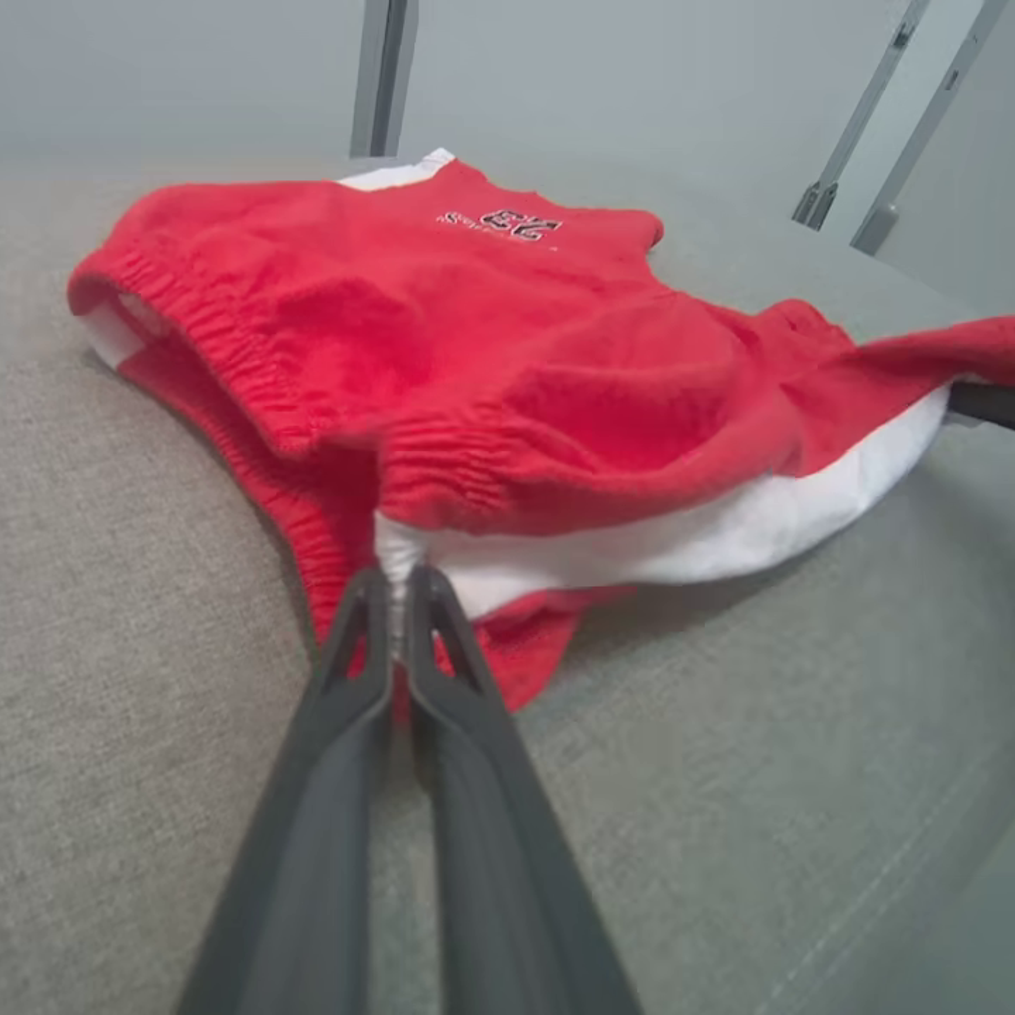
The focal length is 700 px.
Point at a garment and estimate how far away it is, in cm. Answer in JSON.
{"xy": [615, 392], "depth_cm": 17.4}
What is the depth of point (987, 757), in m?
0.200
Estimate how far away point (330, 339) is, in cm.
20.3
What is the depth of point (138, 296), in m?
0.182
